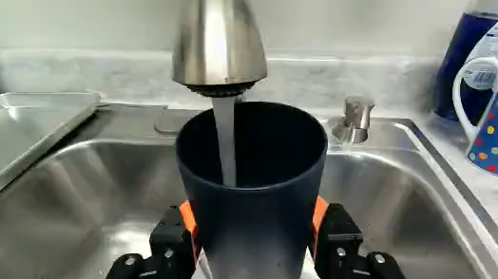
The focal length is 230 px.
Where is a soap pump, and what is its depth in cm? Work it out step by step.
Position in the image: (355, 118)
Endpoints: (347, 142), (357, 96)
Size in pixels = √((357 - 347)² + (142 - 96)²) = 47 px
True size ≈ 6.9 cm
Depth = focal length · true size / size in pixels = 230 · 6.9 / 47 = 33.8 cm
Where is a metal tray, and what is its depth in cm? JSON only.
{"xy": [7, 145], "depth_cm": 35.3}
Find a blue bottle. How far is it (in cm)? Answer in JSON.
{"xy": [458, 58], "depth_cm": 29.7}
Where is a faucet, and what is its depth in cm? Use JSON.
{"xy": [220, 36], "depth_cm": 11.0}
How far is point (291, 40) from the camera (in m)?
0.385
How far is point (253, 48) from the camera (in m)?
0.113
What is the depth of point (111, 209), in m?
0.414
